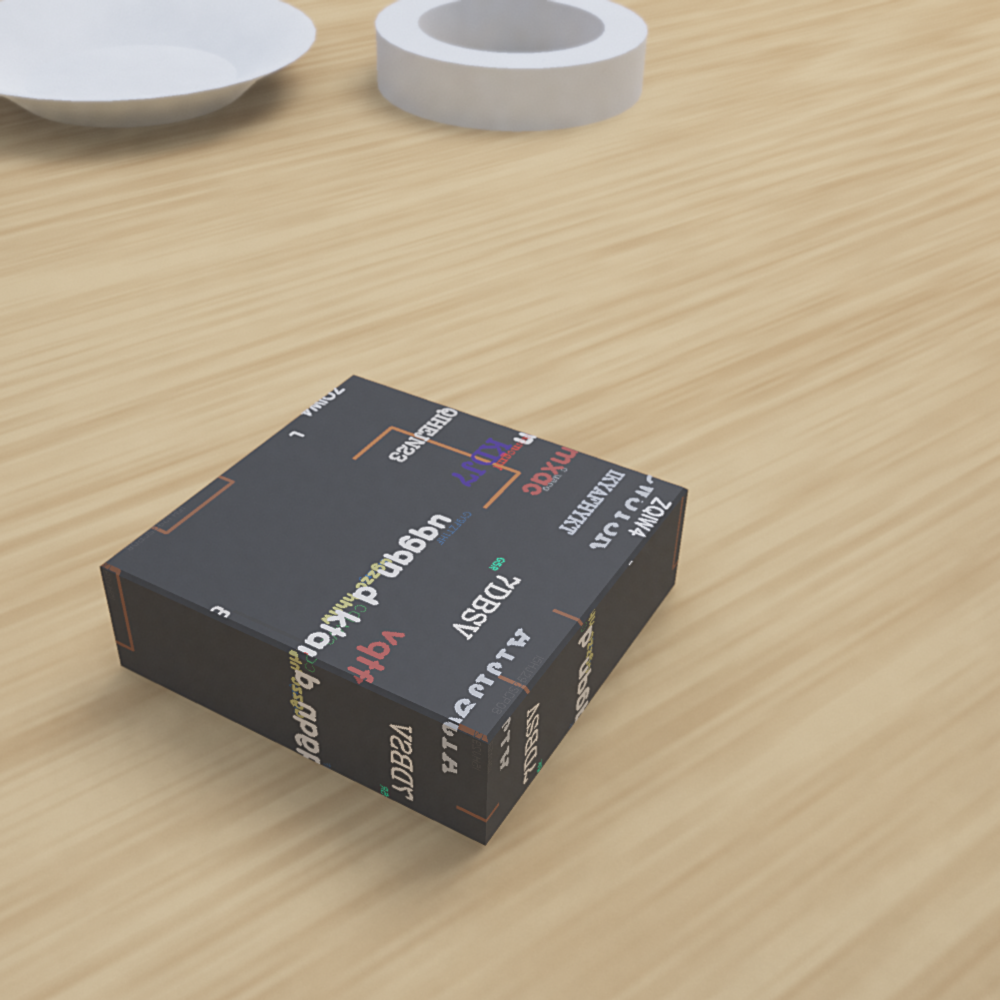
When point (471, 576) and point (533, 39) are compared by camera distance, the farther is point (533, 39).
As for the box @ (402, 595) and the plate @ (141, 56), the farther away is the plate.
The distance from the camera to point (379, 495) is 24.9 centimetres.
The picture puts point (437, 107) at a depth of 48.4 centimetres.
The estimated depth of point (924, 387) from the camera is 33.9 centimetres.
Measured from the camera, point (431, 546) is 23.7 centimetres away.
Measured in 3D, the distance from the plate @ (141, 56) to the box @ (402, 595) is 38.7 centimetres.
